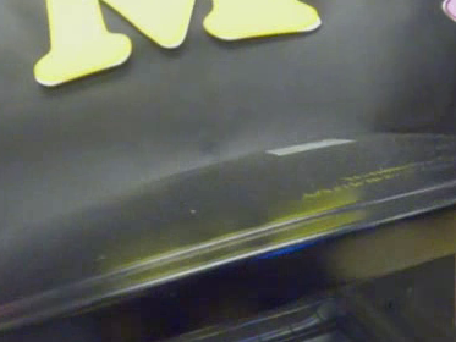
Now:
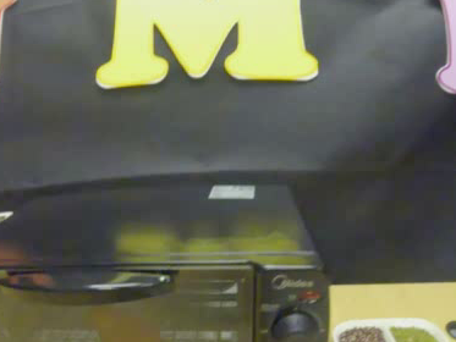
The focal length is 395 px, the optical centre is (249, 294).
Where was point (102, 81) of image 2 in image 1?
[44, 77]
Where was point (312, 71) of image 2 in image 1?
[313, 20]
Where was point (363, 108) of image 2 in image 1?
[384, 53]
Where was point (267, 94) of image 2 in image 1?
[266, 55]
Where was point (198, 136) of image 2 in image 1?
[197, 119]
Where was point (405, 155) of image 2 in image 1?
[447, 102]
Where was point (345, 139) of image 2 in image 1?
[380, 93]
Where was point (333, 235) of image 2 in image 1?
hidden
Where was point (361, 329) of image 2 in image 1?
out of view
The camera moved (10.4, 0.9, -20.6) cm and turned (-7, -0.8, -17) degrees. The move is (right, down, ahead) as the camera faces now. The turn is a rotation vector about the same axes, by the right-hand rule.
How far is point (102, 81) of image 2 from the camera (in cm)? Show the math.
In image 1: (44, 77)
Lens distortion: too large to triangulate
Estimated depth ≈ 51.2 cm
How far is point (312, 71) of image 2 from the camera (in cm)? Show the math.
In image 1: (313, 20)
Lens distortion: too large to triangulate
Estimated depth ≈ 53.5 cm
